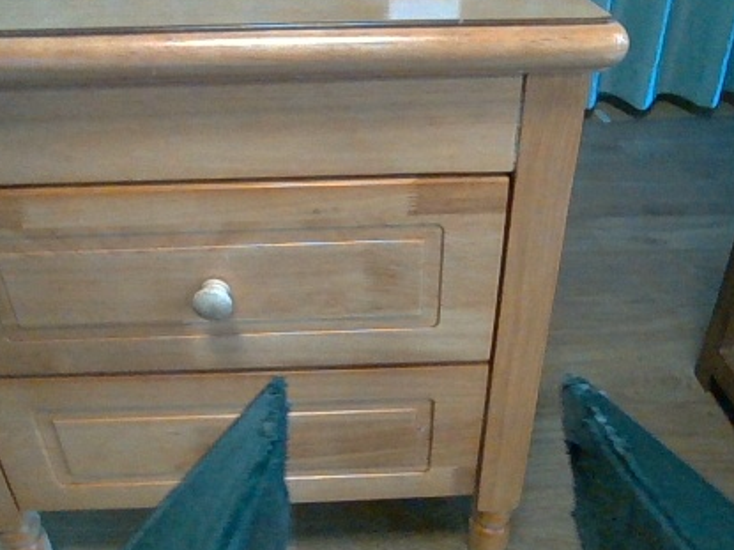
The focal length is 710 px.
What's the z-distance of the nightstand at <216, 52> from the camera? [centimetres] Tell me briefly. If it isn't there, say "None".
Its depth is about 36.2 centimeters.

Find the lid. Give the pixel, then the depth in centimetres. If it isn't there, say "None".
None

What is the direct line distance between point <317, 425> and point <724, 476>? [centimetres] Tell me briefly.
I get 46.4 centimeters.

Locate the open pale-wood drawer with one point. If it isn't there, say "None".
None

